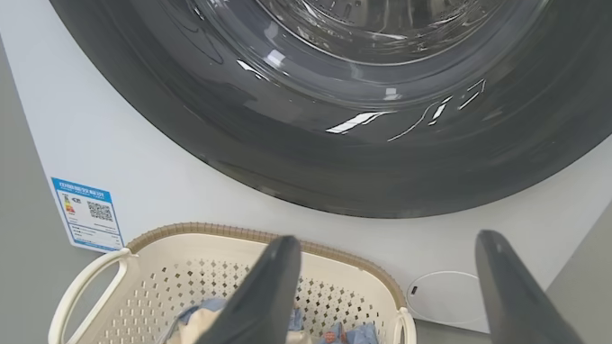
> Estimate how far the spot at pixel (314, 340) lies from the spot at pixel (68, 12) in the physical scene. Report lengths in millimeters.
About 366mm apart.
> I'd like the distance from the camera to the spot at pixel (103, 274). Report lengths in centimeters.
Depth: 59.0cm.
